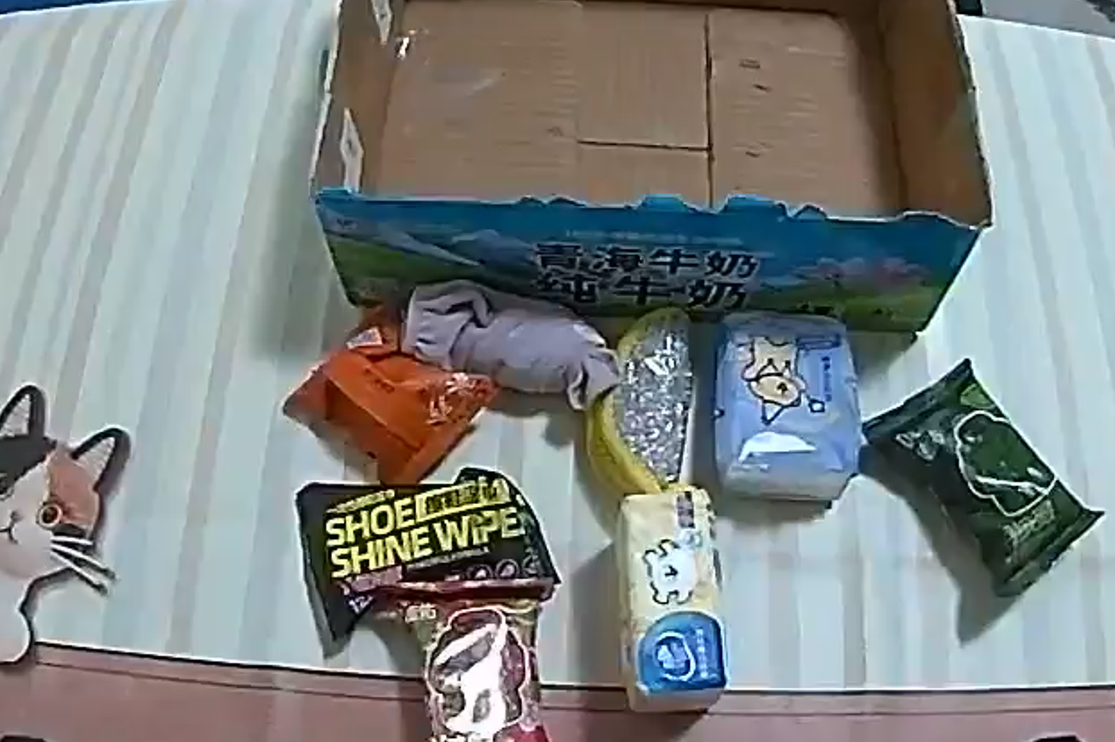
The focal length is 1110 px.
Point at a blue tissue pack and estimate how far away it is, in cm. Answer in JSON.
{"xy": [784, 402], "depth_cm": 55.2}
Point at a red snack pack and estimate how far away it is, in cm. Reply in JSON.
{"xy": [475, 692], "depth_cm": 50.3}
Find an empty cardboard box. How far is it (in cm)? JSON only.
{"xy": [648, 85], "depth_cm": 66.4}
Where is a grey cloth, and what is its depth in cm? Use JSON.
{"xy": [515, 348], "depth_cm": 56.0}
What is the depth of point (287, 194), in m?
0.65
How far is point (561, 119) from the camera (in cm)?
65.2
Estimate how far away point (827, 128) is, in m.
0.65
